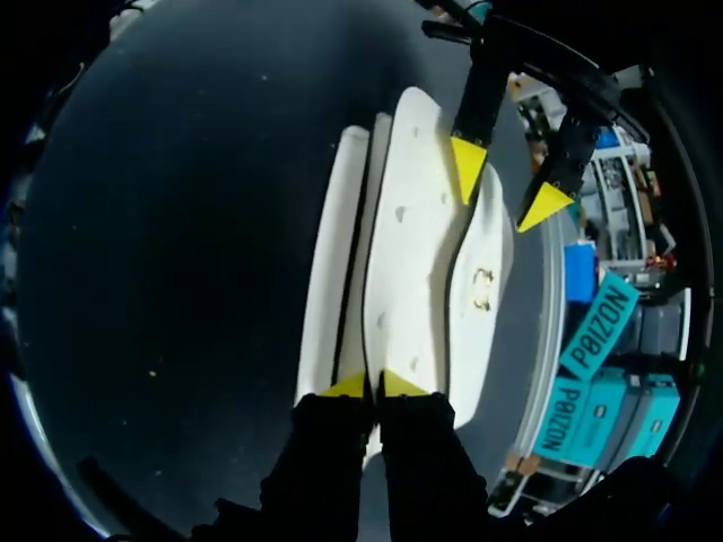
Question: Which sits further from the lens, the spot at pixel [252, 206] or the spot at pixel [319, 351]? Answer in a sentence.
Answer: The more distant is the spot at pixel [319, 351].

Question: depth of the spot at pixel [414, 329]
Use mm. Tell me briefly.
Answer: Looks like 122mm.

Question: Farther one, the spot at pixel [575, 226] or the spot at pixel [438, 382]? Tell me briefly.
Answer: The spot at pixel [575, 226], by depth.

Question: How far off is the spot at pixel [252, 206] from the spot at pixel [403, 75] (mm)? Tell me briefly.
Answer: approx 211mm

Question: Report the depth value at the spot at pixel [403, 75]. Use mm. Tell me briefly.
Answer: 181mm.

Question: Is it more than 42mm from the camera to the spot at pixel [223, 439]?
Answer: yes

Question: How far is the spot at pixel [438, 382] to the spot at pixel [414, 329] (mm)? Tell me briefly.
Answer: Best guess: 48mm.

